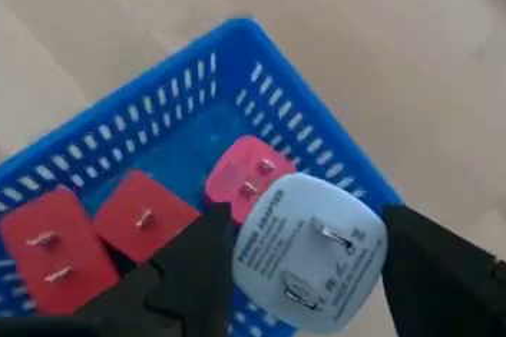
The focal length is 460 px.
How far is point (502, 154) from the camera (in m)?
0.268
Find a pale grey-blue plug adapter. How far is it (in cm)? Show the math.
Pixel: (307, 248)
Endpoints: (245, 222), (373, 286)
Size in pixels = √((373 - 245)² + (286 - 222)²) = 143 px
Real size ≈ 3.0 cm
Distance = focal length × real size / size in pixels = 460 × 3.0 / 143 = 9.7 cm
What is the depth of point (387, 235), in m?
0.093
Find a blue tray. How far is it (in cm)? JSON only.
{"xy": [174, 112], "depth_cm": 21.7}
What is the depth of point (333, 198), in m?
0.098
